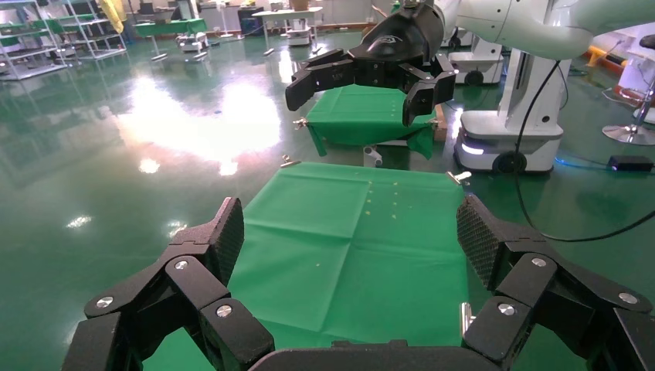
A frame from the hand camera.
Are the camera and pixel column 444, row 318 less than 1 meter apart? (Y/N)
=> Y
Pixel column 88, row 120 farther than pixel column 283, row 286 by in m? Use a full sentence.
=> Behind pixel column 283, row 286, at a greater camera distance, sits pixel column 88, row 120, by 2.35 meters.
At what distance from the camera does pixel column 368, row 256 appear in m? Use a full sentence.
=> The estimated depth of pixel column 368, row 256 from the camera is 0.78 meters.
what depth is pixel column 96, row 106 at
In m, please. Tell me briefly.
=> The depth of pixel column 96, row 106 is 3.35 meters.
